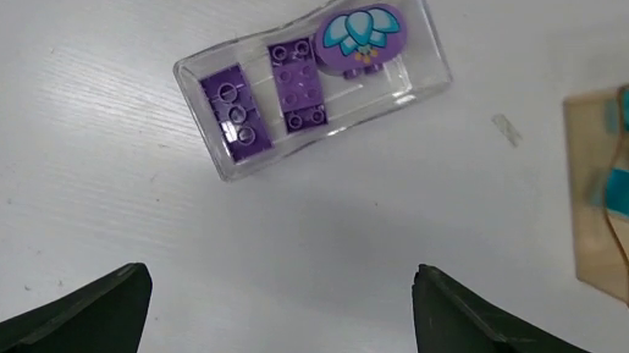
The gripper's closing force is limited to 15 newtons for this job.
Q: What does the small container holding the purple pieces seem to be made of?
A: It seems to be made of clear plastic.
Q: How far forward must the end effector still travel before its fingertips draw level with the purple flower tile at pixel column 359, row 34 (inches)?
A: 8.6 inches
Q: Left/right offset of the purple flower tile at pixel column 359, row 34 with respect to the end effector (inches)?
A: Right 2.0 inches
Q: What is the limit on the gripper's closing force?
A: The closing force is limited to 15 newtons.
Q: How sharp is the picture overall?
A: The picture is a little soft and grainy, though the main objects are still easy to make out.
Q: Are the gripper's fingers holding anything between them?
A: No, the gripper's fingers are apart with nothing held between them.
